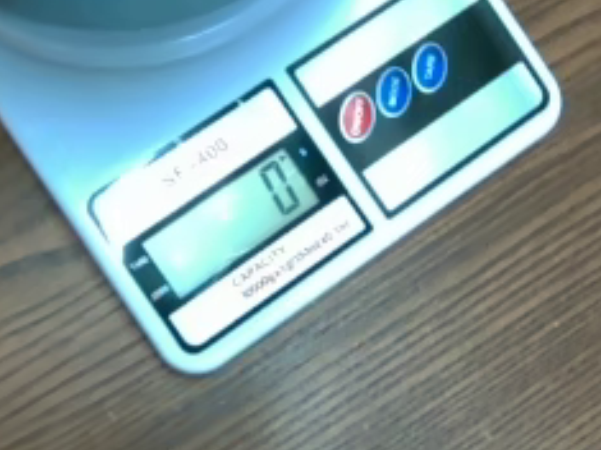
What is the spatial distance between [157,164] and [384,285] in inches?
3.22

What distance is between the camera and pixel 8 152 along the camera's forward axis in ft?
0.85

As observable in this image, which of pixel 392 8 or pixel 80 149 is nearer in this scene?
pixel 80 149

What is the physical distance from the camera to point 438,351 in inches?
10.44

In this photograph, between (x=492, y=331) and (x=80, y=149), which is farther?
(x=492, y=331)

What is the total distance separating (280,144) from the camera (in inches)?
9.89

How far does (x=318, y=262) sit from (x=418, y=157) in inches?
1.79

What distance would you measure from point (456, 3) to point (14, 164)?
14.9cm

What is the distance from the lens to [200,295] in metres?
0.24

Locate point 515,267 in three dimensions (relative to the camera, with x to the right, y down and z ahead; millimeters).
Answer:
(69, 14, 274)

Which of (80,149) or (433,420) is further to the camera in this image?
(433,420)

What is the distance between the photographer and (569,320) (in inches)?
10.75

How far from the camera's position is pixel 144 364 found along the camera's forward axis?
25.2 cm

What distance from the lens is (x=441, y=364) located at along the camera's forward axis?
0.868 feet

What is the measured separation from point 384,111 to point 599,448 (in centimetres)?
12.6

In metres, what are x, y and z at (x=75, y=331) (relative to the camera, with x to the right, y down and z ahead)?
(-0.070, 0.033, 0.252)

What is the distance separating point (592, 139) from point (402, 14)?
79mm

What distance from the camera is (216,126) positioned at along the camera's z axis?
24.8cm

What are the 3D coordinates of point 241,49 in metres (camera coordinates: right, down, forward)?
(-0.018, -0.053, 0.252)

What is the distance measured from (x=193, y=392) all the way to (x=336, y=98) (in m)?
0.10

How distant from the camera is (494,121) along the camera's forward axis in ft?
0.87
